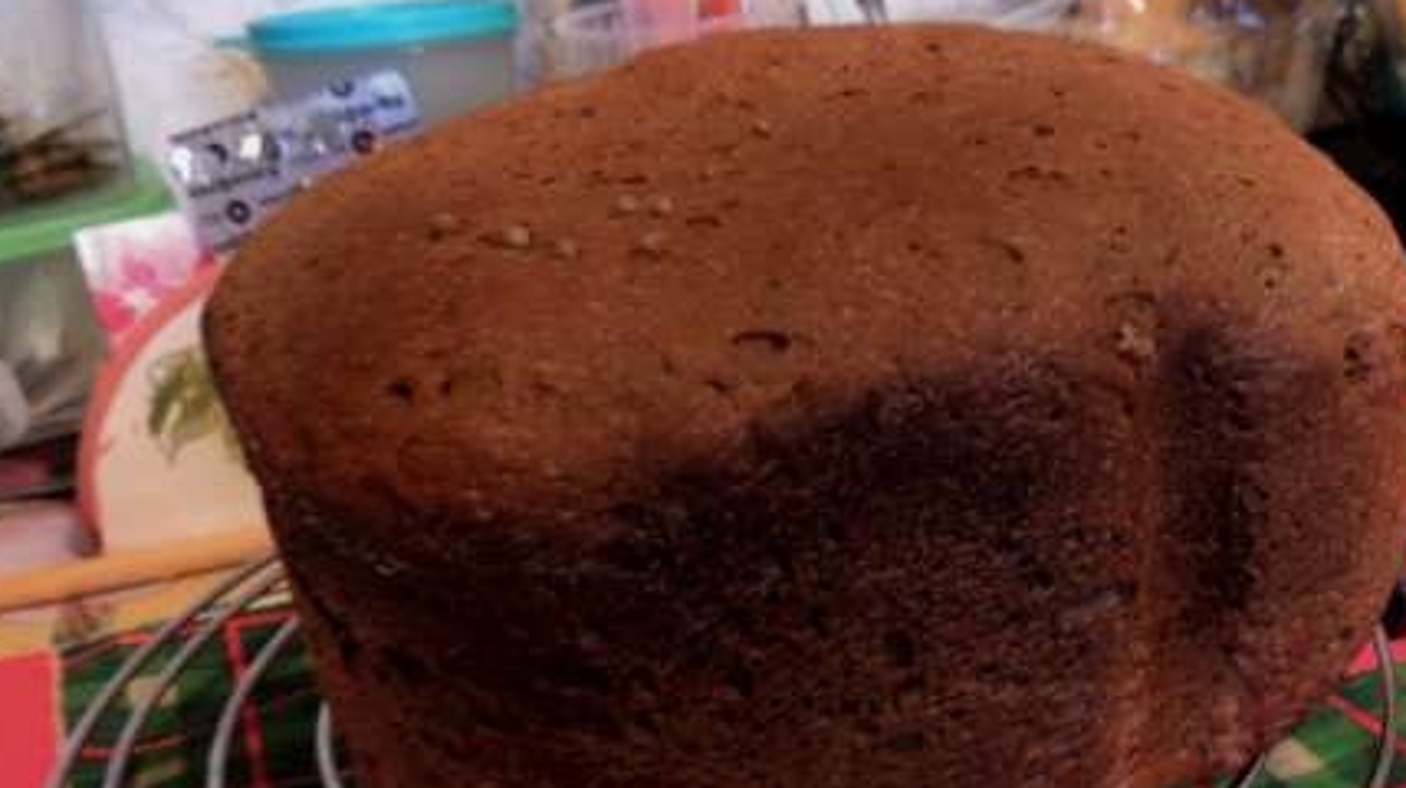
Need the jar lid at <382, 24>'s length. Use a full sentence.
The length of the jar lid at <382, 24> is about 11.0 centimeters.

